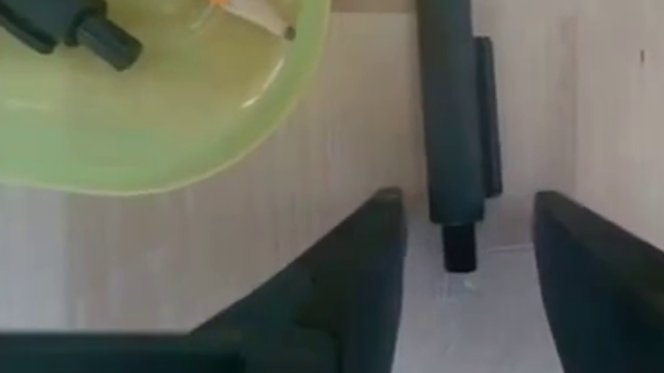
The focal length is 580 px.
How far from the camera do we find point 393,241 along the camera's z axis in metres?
0.095

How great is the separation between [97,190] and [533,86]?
0.077 m

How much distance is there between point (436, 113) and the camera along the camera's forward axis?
9.8cm

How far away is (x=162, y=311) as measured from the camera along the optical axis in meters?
0.107

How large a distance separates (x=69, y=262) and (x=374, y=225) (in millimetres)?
52

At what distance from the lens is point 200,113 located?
0.332 feet

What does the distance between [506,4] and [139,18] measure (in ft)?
0.206

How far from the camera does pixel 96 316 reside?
10.7 centimetres

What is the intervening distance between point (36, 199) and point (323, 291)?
0.058m

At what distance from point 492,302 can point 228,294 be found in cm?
4.7

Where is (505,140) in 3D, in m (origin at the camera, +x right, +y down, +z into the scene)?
(0.031, -0.008, 0.102)

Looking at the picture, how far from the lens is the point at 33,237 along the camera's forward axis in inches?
4.14

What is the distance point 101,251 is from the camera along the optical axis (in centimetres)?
10.5

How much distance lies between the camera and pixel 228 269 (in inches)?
4.14

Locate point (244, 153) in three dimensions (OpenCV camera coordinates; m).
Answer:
(-0.014, -0.006, 0.102)

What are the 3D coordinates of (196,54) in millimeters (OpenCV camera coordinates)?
(-22, -22, 99)

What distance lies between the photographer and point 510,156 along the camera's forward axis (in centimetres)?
10.2
